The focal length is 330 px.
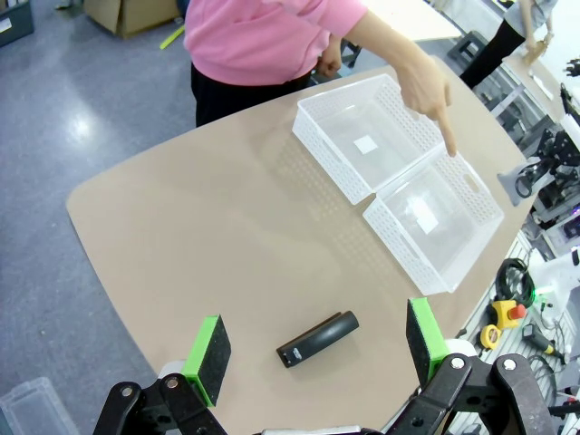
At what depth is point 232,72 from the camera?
67.6 cm

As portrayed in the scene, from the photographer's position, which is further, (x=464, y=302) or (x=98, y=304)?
(x=98, y=304)

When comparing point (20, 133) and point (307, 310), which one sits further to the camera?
point (20, 133)

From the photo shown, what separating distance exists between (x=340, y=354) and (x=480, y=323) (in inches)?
20.45

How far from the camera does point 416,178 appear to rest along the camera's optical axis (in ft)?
2.24

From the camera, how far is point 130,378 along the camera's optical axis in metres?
1.09

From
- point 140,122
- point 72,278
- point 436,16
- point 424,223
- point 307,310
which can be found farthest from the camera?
point 140,122

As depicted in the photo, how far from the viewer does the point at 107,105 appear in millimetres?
1552

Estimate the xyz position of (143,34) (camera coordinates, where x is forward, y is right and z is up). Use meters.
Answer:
(1.854, -1.018, 1.297)

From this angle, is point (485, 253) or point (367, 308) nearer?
point (367, 308)

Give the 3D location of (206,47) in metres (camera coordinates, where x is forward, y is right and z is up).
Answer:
(0.614, -0.180, 0.371)

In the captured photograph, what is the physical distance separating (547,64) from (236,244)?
3.62m

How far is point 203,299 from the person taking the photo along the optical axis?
45.1 centimetres

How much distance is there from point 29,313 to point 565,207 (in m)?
3.36

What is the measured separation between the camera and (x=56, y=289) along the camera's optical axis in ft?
3.69

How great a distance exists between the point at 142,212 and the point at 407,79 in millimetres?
445

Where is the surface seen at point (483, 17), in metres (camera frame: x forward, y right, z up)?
(2.845, 2.264, 2.408)

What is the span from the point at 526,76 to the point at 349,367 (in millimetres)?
1934

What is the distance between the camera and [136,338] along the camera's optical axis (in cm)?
39.8

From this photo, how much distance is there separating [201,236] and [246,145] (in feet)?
0.64

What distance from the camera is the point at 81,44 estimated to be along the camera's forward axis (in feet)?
5.49

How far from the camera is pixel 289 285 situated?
1.643 feet

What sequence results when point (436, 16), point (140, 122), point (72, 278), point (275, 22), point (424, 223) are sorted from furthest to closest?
point (140, 122), point (436, 16), point (72, 278), point (424, 223), point (275, 22)
